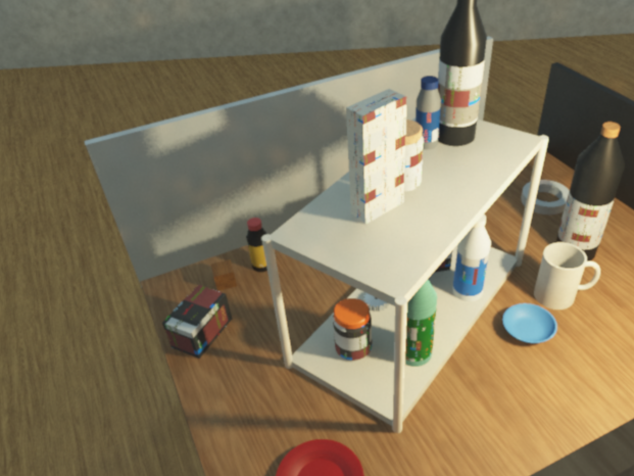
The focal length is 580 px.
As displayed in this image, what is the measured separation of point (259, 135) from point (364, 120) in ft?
2.60

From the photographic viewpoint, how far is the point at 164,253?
1.63 m

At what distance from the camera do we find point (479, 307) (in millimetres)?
1142

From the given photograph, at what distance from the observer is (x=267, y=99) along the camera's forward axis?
1.49m

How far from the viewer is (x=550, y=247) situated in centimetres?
113.4

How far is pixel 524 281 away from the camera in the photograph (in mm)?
1213

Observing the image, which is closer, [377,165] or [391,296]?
[391,296]

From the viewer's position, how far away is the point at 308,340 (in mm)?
1113

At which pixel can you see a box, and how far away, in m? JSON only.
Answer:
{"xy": [197, 321], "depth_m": 1.097}

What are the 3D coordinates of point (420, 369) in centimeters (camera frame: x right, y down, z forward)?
(18.8, 23.9, 103.9)

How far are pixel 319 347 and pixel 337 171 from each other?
0.74 m

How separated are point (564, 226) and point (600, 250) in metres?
0.12

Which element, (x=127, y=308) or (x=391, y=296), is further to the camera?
(x=127, y=308)

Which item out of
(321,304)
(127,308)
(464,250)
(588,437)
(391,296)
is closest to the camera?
(391,296)

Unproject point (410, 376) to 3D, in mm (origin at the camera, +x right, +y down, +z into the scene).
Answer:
(169, 250, 1029)

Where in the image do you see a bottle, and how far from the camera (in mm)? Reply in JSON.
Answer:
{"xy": [592, 192], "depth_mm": 1127}

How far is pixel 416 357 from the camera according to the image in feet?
3.37

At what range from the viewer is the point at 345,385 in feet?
3.37

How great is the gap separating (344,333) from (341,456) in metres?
0.21
